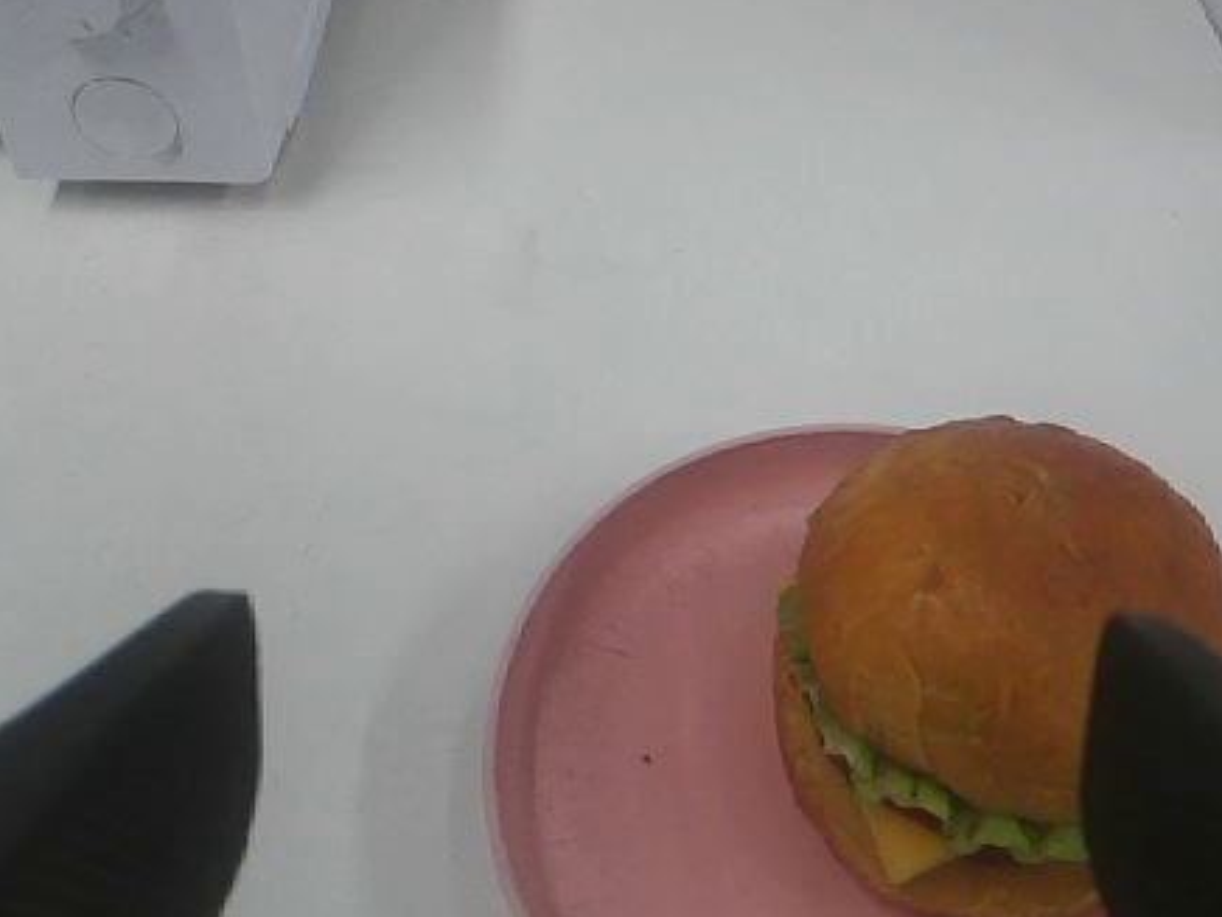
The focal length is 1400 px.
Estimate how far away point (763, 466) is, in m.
0.42
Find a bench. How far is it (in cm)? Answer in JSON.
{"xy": [718, 166], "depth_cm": 55.0}
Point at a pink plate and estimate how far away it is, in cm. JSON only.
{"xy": [637, 811], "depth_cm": 36.5}
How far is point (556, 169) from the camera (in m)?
0.55
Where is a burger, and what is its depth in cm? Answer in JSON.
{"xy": [1004, 666], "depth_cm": 29.9}
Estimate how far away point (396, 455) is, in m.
0.45
